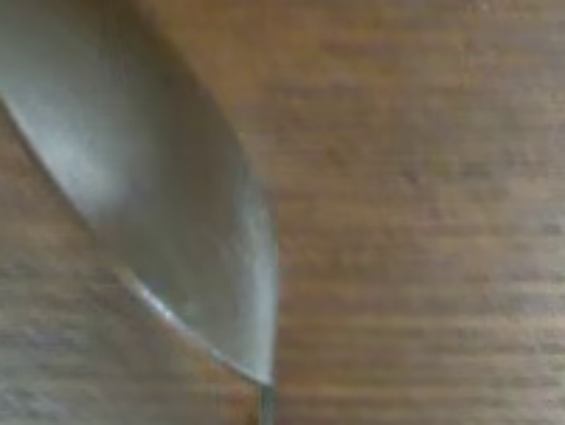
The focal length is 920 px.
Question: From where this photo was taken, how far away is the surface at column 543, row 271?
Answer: Depth: 81mm.

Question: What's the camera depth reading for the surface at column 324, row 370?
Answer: Close to 85mm.

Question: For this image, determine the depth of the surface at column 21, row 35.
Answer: The camera is 67mm from the surface at column 21, row 35.

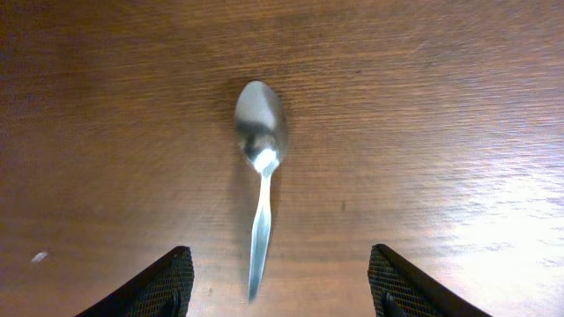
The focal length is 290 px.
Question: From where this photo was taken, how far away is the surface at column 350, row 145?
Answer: Depth: 148mm.

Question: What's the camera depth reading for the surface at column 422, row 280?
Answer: Close to 67mm.

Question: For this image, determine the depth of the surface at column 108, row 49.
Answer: The camera is 135mm from the surface at column 108, row 49.

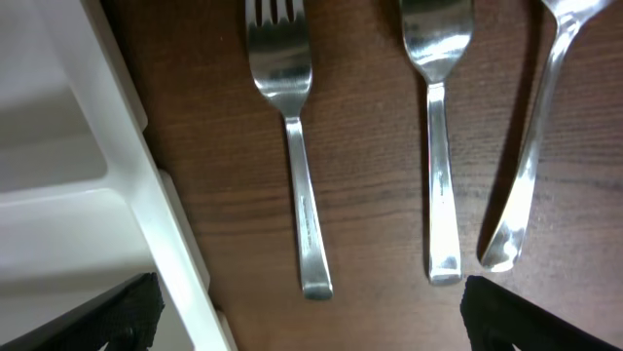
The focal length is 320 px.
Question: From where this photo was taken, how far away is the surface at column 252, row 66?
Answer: Depth: 135mm.

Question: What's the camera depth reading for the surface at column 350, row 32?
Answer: Close to 140mm.

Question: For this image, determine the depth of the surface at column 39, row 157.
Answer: The camera is 174mm from the surface at column 39, row 157.

